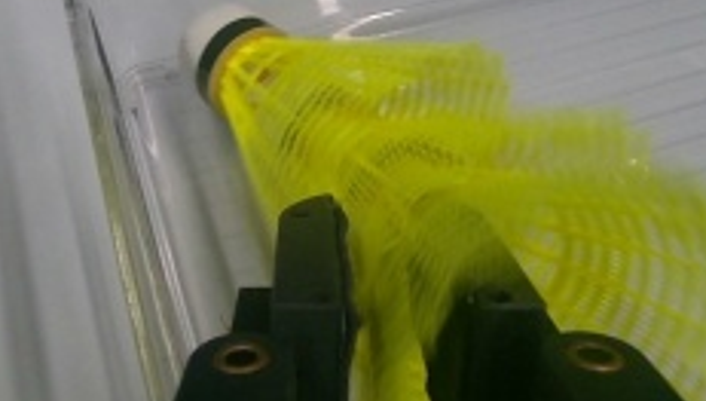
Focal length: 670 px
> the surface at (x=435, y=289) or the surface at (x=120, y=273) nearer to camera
the surface at (x=435, y=289)
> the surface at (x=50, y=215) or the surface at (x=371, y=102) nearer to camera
the surface at (x=371, y=102)
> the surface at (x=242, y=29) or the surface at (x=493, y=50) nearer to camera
the surface at (x=242, y=29)
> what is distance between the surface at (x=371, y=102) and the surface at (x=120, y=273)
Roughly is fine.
3in
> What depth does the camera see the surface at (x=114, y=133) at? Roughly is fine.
7in
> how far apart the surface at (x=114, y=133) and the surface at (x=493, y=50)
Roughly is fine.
5in
